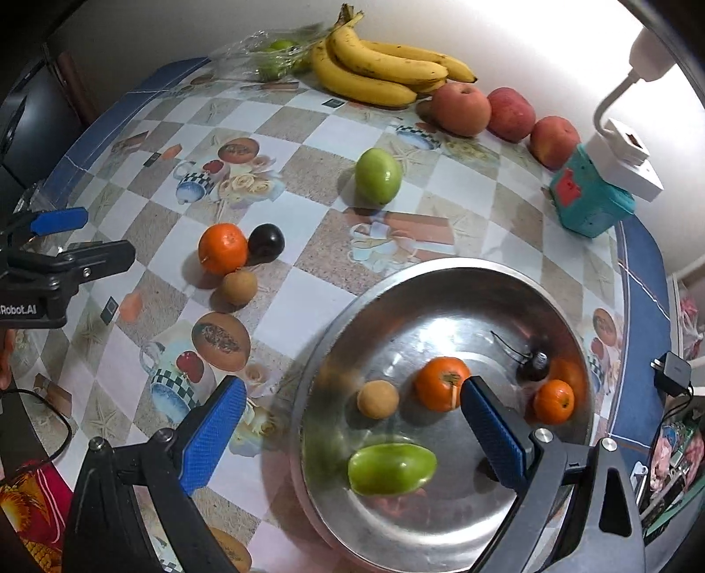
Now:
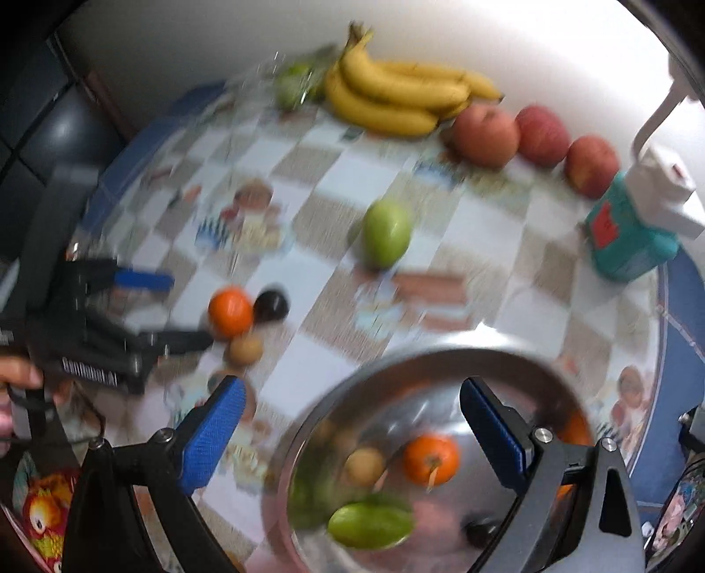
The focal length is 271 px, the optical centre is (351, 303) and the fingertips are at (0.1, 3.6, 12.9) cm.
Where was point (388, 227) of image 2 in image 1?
[383, 168]
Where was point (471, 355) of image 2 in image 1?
[469, 278]
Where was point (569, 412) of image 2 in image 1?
[558, 339]
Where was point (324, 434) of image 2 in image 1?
[329, 371]
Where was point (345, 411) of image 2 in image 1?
[349, 343]
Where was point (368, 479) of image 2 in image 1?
[382, 412]
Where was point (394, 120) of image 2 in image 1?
[378, 91]
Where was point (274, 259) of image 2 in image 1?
[263, 204]
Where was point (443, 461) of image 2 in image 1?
[462, 376]
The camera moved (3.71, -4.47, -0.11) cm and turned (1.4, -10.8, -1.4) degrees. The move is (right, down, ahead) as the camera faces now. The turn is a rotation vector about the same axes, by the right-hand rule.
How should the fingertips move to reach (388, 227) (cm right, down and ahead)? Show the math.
Match in image 1: (383, 168)
Lens distortion: too large to triangulate
Estimated depth ≈ 19.1 cm
Right of the camera ≈ 2.7 cm
Down from the camera ≈ -5.6 cm
From the fingertips = (right, down, depth) - fingertips = (2.7, -5.6, 19.1) - (0.1, 3.6, 12.9) = (2.6, -9.2, 6.2) cm
Would the fingertips close on that exact spot? no
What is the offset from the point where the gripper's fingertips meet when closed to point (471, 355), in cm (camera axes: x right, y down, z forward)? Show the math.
Match in image 1: (469, 278)
Lens distortion: too large to triangulate
Estimated depth ≈ 16.1 cm
Right of the camera ≈ 7.8 cm
Down from the camera ≈ 3.4 cm
From the fingertips = (right, down, depth) - fingertips = (7.8, 3.4, 16.1) - (0.1, 3.6, 12.9) = (7.7, -0.2, 3.2) cm
Would the fingertips close on that exact spot? no
